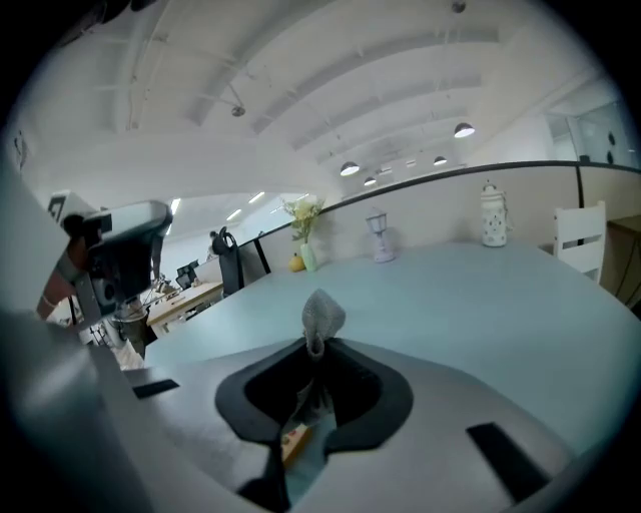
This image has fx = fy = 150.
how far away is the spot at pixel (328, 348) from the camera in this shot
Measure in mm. That's 89 millimetres.
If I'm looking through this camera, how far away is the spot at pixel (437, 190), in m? The depth is 0.438 metres.
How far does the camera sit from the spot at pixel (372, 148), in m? Its depth is about 4.403 metres.
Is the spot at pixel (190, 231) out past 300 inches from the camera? no
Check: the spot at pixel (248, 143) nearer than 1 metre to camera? no
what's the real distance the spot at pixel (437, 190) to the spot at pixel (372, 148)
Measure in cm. Straight line: 551.9 centimetres.
